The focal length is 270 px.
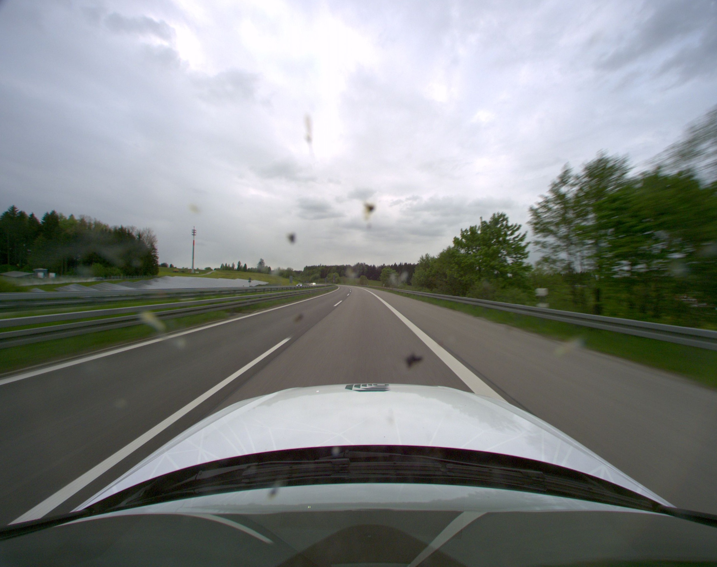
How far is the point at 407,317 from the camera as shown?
1206cm

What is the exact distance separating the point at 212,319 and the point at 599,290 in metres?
21.9

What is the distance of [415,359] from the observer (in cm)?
537

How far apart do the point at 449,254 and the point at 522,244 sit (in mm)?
9041

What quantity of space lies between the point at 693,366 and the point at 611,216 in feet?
42.9

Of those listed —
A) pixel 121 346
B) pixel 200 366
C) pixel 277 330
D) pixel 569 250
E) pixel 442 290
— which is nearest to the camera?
pixel 200 366

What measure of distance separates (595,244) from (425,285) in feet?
105

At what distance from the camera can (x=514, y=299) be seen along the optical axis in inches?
950

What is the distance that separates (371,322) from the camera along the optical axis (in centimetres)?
1071

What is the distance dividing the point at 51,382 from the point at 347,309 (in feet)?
42.6

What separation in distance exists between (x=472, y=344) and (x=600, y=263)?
12.4 metres

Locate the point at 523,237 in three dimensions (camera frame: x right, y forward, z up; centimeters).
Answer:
(1748, 2926, 482)

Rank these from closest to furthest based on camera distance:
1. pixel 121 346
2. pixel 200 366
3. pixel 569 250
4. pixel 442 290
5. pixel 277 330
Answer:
pixel 200 366 < pixel 121 346 < pixel 277 330 < pixel 569 250 < pixel 442 290

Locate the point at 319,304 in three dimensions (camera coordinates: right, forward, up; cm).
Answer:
(-351, 2164, -177)

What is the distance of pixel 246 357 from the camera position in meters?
5.74

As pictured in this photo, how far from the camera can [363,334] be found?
804cm

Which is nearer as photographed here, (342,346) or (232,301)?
(342,346)

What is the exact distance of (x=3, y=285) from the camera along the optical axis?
79.6 ft

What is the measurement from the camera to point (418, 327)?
9217 mm

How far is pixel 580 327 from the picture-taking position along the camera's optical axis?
7.12 meters

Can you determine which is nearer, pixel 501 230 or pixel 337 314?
pixel 337 314

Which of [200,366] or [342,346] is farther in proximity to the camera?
[342,346]

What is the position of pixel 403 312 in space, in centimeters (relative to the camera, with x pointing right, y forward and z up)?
(205, 1389, -159)
